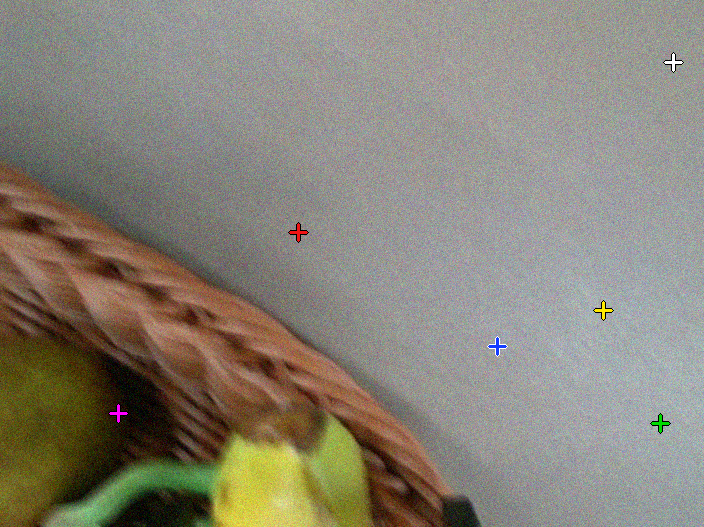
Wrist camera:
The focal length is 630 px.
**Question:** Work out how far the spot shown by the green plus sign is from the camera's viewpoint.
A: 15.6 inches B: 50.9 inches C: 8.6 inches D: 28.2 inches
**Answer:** C: 8.6 inches

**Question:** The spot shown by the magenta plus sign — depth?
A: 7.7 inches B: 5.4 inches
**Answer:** A: 7.7 inches

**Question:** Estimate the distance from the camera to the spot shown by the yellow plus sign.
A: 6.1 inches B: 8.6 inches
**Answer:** B: 8.6 inches

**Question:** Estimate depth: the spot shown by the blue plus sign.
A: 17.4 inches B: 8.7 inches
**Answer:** B: 8.7 inches

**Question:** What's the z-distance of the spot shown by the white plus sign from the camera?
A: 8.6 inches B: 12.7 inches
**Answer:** A: 8.6 inches

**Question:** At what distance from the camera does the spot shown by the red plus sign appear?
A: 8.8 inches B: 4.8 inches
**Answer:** A: 8.8 inches

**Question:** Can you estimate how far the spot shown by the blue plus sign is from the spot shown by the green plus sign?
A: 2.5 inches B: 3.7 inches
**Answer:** A: 2.5 inches

